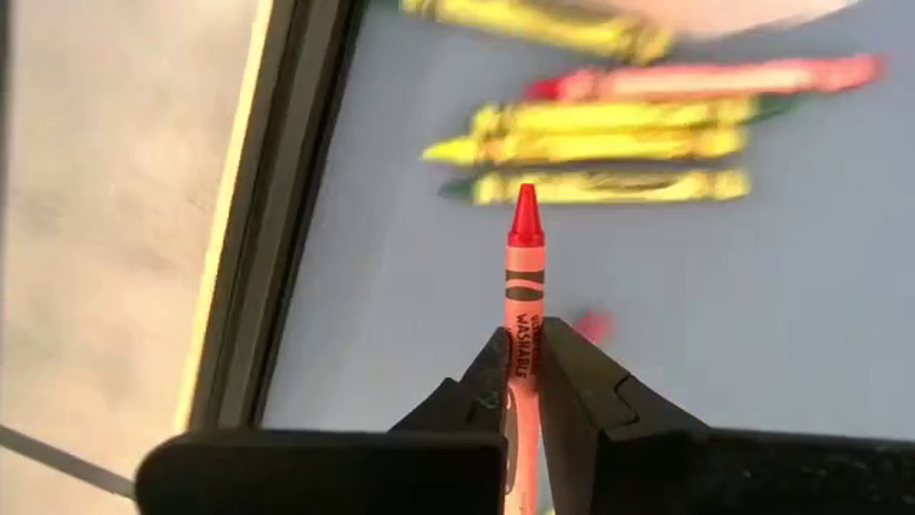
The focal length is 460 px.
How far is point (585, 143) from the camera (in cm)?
13.9
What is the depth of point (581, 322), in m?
0.158
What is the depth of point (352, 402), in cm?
17.7
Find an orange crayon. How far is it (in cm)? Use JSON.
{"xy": [525, 255], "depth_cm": 9.8}
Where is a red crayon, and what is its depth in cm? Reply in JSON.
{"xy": [787, 76], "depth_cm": 12.8}
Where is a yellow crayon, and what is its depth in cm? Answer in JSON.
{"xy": [624, 37], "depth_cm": 13.3}
